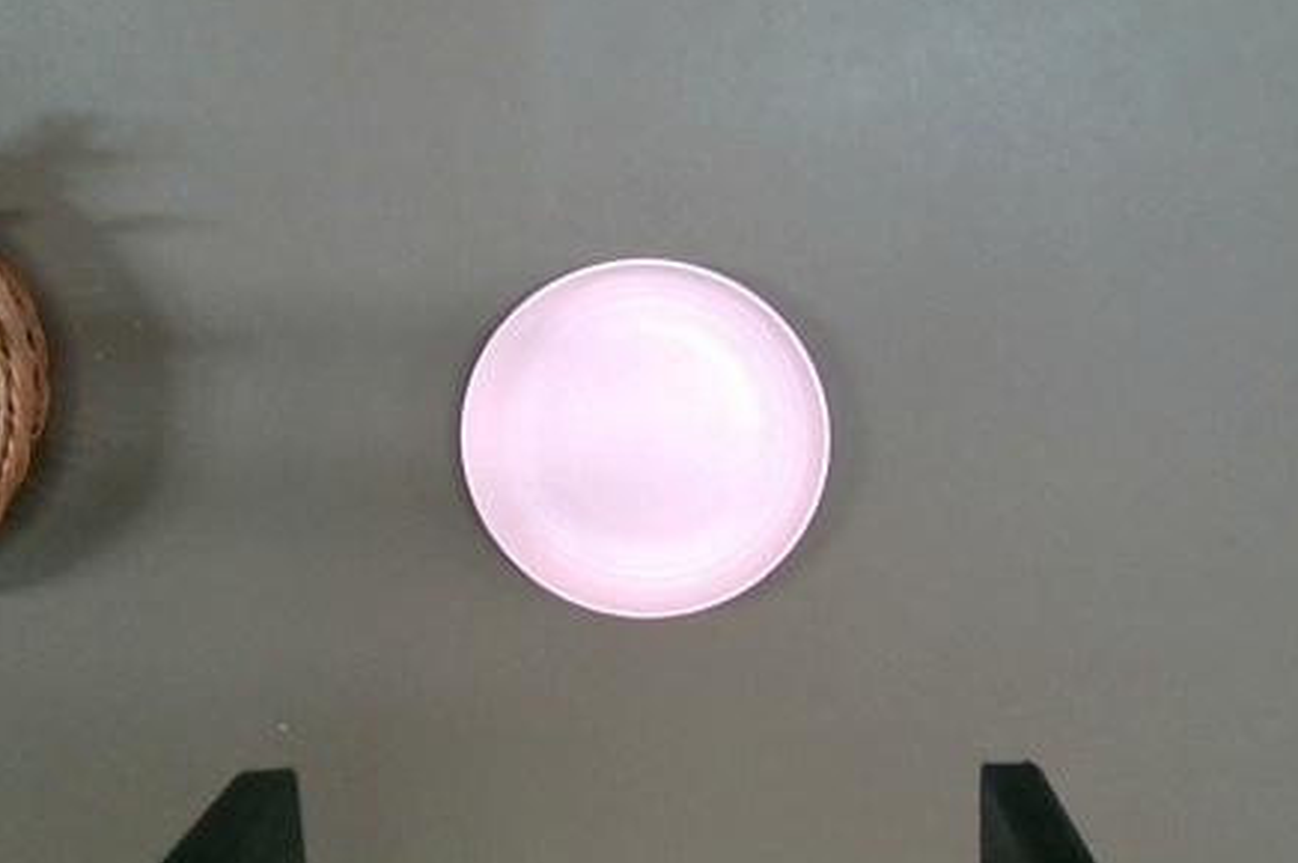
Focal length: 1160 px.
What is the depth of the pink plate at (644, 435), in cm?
62.4
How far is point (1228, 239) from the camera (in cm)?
62.4
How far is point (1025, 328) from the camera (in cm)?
63.2
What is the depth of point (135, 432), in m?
0.64
